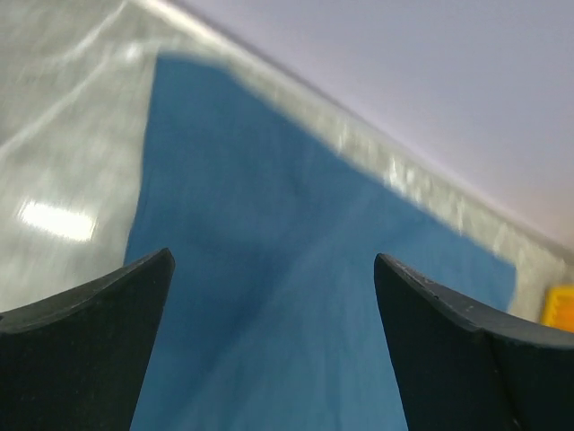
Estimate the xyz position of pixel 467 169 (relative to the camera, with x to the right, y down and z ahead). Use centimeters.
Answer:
(21.0, -5.6, 40.2)

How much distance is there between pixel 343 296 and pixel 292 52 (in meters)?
0.24

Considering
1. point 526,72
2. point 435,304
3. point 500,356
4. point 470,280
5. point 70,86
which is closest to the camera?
point 500,356

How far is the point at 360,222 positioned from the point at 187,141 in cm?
19.1

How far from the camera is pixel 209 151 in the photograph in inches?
12.06

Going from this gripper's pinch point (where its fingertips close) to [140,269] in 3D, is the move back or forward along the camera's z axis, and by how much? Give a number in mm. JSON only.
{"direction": "back", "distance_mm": 30}

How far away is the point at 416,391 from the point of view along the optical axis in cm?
10.2

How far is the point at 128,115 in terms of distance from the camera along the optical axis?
11.05 inches

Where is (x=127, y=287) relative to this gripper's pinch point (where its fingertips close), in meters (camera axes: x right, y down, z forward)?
(-0.044, 0.004, -0.040)

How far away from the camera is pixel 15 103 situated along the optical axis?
0.25 meters

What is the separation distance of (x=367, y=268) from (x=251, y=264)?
131 millimetres

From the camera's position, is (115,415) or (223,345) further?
(223,345)

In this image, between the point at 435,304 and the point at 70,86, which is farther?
the point at 70,86

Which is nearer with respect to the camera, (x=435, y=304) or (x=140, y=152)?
(x=435, y=304)

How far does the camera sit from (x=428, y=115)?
0.33 metres

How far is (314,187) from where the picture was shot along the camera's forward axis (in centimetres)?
35.1

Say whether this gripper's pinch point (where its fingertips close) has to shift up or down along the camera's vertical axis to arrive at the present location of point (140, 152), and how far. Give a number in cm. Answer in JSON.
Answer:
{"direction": "up", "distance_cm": 7.1}

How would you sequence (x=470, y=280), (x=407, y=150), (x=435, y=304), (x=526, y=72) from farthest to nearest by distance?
(x=470, y=280)
(x=407, y=150)
(x=526, y=72)
(x=435, y=304)

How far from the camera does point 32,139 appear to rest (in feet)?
0.83

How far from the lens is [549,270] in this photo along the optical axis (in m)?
0.52

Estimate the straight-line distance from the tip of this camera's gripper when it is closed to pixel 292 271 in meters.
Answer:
0.19

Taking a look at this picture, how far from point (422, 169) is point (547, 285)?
0.29 m

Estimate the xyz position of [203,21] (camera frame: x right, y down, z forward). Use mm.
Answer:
(-73, -173, 306)

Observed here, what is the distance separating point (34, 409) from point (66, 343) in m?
0.01

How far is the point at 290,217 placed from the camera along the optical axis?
338mm

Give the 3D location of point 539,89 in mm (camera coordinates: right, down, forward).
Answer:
(185, -93, 253)

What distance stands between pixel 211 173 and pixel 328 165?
12.2cm
